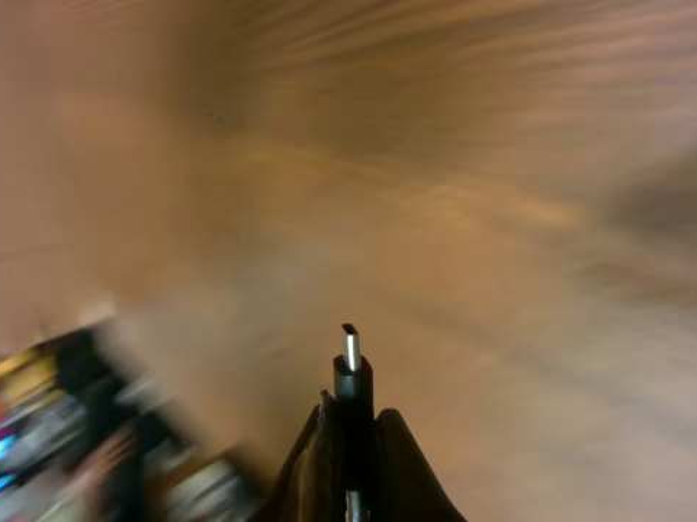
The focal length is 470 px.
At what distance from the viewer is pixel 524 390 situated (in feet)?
0.740

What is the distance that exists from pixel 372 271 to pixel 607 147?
0.475 ft

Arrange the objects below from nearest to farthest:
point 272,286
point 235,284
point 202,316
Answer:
point 272,286 < point 235,284 < point 202,316

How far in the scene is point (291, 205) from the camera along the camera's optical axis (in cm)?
31.3

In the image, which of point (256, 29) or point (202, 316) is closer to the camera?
point (256, 29)

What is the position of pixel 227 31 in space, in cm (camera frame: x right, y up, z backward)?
(-7.7, 14.8, -30.4)

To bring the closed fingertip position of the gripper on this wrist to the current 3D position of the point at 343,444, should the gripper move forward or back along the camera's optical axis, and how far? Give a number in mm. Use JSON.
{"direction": "back", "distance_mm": 17}

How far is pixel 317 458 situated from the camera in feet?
0.232

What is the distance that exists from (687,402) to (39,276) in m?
0.872

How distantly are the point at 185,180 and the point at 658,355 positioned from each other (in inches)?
14.41

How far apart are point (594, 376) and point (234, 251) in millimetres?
280

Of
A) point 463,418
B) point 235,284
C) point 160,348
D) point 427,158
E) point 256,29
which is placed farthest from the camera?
point 160,348

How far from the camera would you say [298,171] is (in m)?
0.297

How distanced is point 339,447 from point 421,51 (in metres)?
0.186

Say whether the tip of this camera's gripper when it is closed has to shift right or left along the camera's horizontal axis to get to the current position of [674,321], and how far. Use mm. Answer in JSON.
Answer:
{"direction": "right", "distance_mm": 117}

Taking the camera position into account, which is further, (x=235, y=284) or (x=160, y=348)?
(x=160, y=348)

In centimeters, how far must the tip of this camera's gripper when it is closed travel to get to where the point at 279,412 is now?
34.9

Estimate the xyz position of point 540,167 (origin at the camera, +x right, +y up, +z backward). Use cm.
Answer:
(7.8, 3.8, -18.7)

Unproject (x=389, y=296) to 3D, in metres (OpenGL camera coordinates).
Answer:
(0.024, -0.021, -0.273)

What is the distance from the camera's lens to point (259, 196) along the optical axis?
33.6 cm

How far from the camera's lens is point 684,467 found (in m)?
0.182

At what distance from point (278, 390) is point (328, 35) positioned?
28.8cm

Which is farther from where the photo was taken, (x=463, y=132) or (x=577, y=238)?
(x=463, y=132)

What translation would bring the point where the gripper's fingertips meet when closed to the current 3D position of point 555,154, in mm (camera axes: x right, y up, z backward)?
(77, 76, -86)

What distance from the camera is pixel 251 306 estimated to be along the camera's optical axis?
0.396m

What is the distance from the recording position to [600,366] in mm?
194

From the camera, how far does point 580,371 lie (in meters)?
0.201
